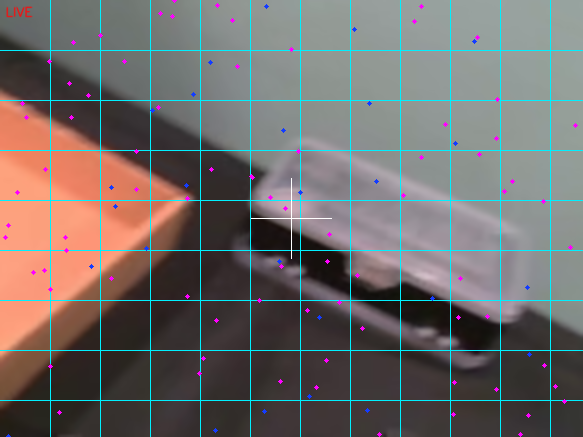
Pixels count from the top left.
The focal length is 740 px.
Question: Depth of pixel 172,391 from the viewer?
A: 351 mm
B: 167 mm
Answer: A: 351 mm

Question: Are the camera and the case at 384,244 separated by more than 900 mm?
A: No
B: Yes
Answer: A: No

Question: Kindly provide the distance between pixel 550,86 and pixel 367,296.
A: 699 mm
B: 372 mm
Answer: B: 372 mm

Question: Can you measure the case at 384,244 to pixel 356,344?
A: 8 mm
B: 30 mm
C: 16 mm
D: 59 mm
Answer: D: 59 mm

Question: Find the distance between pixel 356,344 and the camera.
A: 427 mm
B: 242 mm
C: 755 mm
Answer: A: 427 mm

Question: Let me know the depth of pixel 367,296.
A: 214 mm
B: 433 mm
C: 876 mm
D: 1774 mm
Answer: B: 433 mm

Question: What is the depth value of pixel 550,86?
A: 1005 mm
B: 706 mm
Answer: B: 706 mm

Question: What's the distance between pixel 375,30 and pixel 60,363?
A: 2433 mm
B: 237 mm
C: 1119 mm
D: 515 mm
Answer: D: 515 mm

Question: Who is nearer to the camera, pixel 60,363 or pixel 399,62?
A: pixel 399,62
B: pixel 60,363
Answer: B: pixel 60,363

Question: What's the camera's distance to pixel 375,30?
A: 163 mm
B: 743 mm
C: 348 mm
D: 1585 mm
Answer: B: 743 mm

